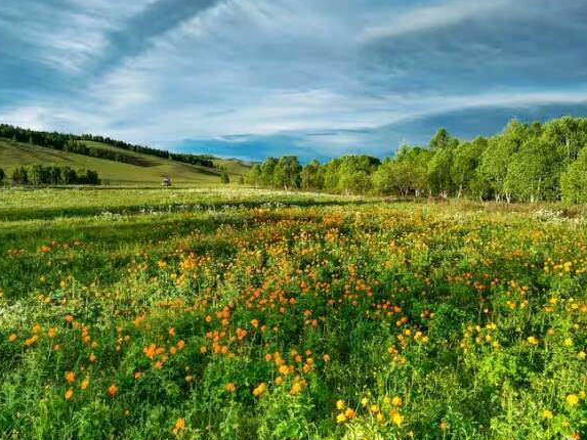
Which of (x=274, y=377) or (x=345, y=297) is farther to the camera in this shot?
(x=345, y=297)

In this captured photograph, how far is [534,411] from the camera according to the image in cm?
433

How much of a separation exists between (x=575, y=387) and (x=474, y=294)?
14.2 feet

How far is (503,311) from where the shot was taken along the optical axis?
328 inches

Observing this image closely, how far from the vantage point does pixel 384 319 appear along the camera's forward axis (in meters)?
7.43

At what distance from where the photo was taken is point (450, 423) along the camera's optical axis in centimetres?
446

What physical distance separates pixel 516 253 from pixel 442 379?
8311mm

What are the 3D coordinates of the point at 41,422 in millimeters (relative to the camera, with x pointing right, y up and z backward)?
(-2863, -2301, -4651)

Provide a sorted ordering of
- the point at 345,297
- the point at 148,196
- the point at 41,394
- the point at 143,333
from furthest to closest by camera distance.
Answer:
1. the point at 148,196
2. the point at 345,297
3. the point at 143,333
4. the point at 41,394

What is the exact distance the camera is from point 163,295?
33.1ft

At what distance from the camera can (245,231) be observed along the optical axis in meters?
16.6

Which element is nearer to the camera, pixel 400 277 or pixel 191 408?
pixel 191 408

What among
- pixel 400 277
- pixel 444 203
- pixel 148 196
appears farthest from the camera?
pixel 148 196

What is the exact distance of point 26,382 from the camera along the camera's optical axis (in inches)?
226

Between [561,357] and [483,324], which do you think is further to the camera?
[483,324]

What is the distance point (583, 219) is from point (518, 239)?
32.0ft

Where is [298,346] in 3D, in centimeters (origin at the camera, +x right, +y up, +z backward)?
(9, -211, -674)

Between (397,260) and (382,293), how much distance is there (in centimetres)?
300

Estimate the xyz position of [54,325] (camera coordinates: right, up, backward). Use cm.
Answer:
(-479, -213, -823)

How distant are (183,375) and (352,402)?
8.29 ft

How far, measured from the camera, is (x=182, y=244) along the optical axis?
14.4 metres

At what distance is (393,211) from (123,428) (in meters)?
23.2

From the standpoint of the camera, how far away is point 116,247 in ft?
48.6
